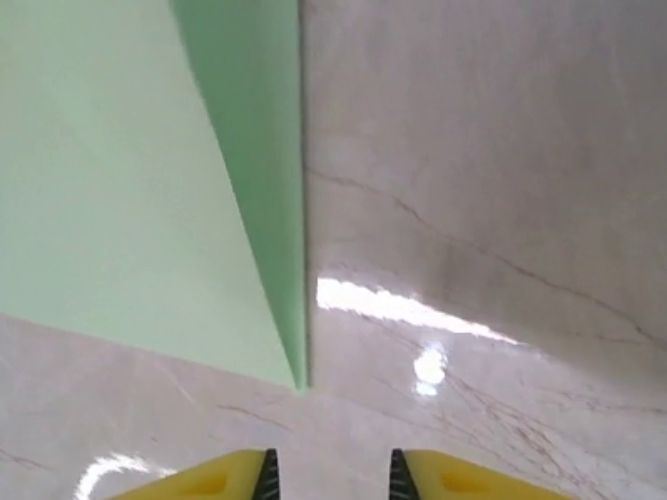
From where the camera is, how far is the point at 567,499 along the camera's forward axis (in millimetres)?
73

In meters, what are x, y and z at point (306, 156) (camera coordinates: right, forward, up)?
(-0.005, 0.121, 0.017)

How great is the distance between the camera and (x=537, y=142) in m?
0.103

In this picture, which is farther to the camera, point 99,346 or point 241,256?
point 99,346

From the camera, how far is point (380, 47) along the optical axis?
109 millimetres

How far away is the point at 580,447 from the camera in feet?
0.381

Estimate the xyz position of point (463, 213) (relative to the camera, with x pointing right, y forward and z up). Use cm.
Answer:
(2.2, 11.2, 0.6)

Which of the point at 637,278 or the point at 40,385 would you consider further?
the point at 40,385

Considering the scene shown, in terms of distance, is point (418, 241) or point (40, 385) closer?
point (418, 241)

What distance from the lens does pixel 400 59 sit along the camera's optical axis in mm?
108

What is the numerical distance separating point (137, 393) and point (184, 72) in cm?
7.9

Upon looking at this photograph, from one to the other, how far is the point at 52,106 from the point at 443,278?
9.3cm

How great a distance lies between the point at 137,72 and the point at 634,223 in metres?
0.096

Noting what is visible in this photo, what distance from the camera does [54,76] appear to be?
0.140 meters

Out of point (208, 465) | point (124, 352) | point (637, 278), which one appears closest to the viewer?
point (208, 465)

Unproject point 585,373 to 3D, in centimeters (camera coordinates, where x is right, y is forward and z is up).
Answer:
(4.3, 11.2, -2.1)

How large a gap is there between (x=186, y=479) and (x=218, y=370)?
2.63 inches

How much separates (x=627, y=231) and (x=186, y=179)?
8.3 centimetres

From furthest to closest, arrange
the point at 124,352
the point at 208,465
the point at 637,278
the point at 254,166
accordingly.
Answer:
the point at 124,352 > the point at 254,166 > the point at 637,278 > the point at 208,465

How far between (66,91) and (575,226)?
0.107m

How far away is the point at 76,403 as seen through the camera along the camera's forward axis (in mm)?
170

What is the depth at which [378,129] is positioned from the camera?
0.113 meters

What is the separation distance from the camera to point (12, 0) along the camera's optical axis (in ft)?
0.454
